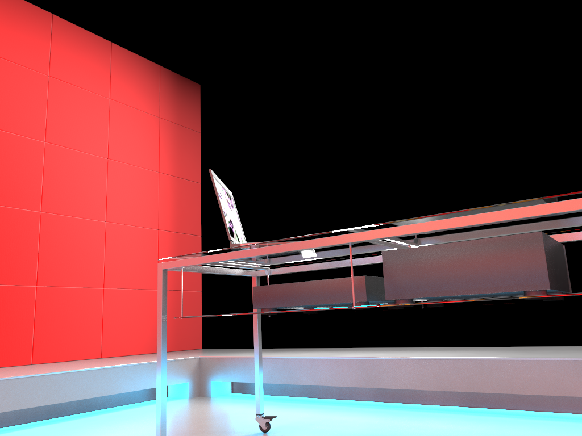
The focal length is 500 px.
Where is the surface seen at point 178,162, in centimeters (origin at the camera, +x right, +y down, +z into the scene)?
(-101, -50, 452)

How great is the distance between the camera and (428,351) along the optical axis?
290 cm

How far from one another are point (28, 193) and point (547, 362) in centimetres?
318

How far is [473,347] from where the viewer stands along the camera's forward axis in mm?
3023

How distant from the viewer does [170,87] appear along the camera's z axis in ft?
15.0

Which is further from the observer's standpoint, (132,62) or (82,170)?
(132,62)

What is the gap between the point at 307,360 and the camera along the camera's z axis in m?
2.82

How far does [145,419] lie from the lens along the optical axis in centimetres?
253

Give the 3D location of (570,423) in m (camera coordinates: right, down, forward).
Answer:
(1.13, 0.83, 2.03)

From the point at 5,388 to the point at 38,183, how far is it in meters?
1.56

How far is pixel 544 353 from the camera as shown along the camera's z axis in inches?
92.9

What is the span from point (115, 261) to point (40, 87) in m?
1.35

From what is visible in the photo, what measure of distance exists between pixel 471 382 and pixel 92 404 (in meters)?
2.06

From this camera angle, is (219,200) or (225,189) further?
(225,189)

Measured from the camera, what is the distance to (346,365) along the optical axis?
2.67 metres

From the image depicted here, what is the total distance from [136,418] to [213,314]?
1.82 metres

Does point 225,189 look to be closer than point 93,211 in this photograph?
Yes

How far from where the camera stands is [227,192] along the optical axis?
196 centimetres

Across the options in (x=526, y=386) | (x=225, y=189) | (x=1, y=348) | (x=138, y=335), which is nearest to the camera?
(x=225, y=189)

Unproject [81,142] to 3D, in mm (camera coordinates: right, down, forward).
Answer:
(-1558, -560, 3749)

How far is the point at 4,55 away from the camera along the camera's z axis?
3.37 metres

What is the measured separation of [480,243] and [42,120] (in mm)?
3228

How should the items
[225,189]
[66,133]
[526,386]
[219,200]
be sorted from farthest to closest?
1. [66,133]
2. [526,386]
3. [225,189]
4. [219,200]
